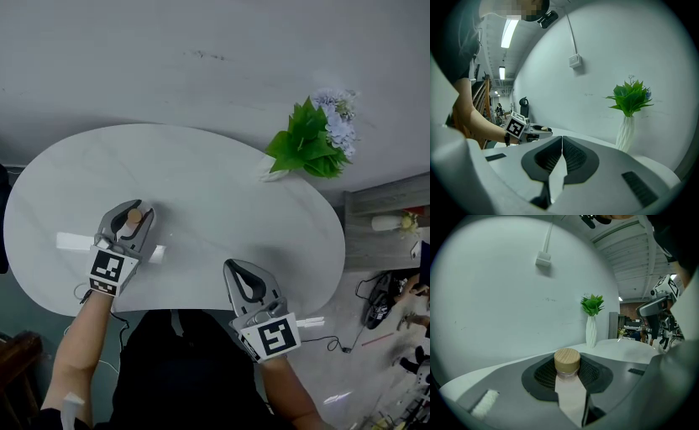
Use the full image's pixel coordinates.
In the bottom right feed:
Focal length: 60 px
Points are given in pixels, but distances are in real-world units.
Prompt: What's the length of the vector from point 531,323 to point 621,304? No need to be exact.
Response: 5533 millimetres

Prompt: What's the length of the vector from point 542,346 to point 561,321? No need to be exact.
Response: 192 millimetres

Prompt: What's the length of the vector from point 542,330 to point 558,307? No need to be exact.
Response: 165 millimetres

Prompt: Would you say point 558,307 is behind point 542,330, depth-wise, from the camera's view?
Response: Yes

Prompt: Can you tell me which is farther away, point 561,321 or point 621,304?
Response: Point 621,304

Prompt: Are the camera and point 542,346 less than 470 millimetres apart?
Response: Yes

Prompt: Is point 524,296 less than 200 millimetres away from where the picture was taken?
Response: No

